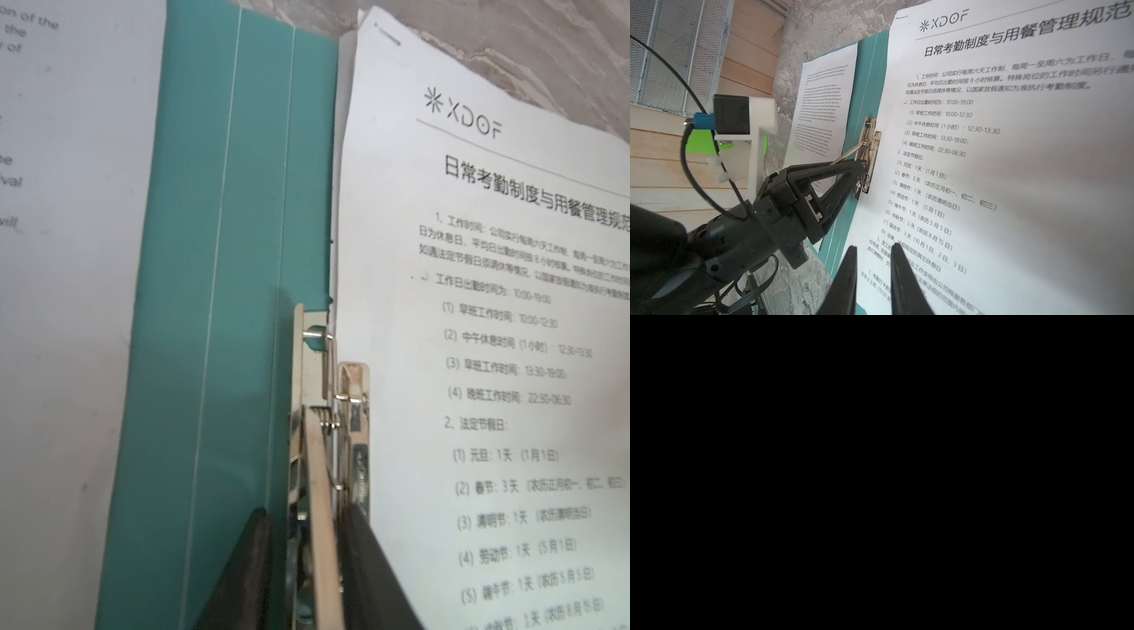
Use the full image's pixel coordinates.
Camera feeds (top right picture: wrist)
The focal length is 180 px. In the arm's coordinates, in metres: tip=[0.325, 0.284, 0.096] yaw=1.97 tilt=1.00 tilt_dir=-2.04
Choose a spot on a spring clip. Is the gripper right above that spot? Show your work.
Spring clip: pixel (869, 152)
Where the gripper would land: (932, 234)
Error right in the picture ≈ -0.069 m
Error up in the picture ≈ 0.078 m
Picture right, in the arm's axes = (cos(yaw), sin(yaw)) = (cos(1.97), sin(1.97)) = (-0.389, 0.921)
Picture up, in the arm's axes = (-sin(yaw), cos(yaw)) = (-0.921, -0.389)
Move = error right * picture right + error up * picture up = -0.069 * (-0.389, 0.921) + 0.078 * (-0.921, -0.389) = (-0.045, -0.094) m
New position = tip + move = (0.325, 0.284) + (-0.045, -0.094) = (0.280, 0.190) m
Distance to move = sqrt((-0.045)^2 + (-0.094)^2) = 0.104 m
Lined up (within 0.02 m)? 0.104 >= 0.02, so no
